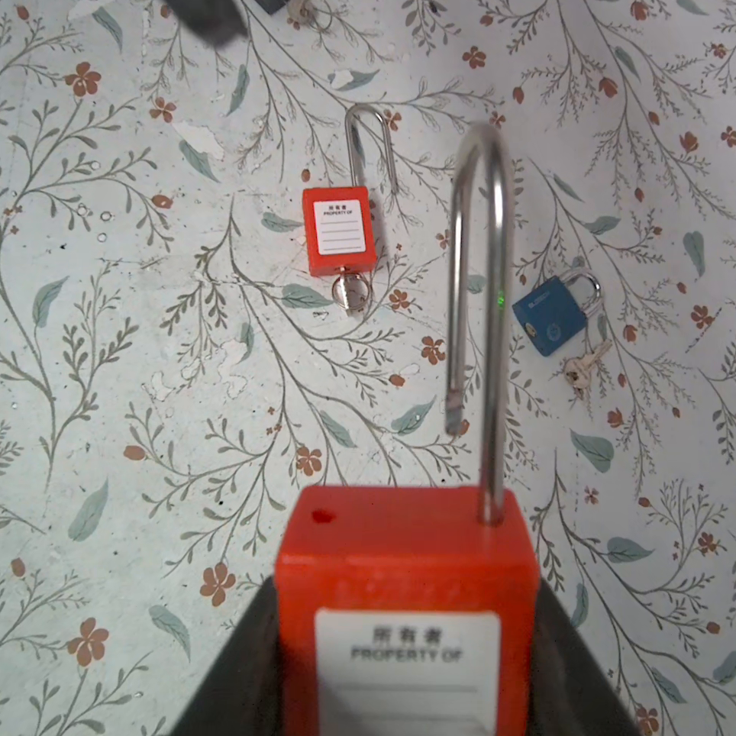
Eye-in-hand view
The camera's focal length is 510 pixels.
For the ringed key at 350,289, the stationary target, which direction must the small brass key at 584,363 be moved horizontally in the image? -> left
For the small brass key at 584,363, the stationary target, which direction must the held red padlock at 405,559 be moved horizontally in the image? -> right
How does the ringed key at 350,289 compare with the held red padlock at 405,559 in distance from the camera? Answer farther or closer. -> farther
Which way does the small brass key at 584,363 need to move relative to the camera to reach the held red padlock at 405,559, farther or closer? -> closer
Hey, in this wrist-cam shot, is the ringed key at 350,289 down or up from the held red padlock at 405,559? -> up
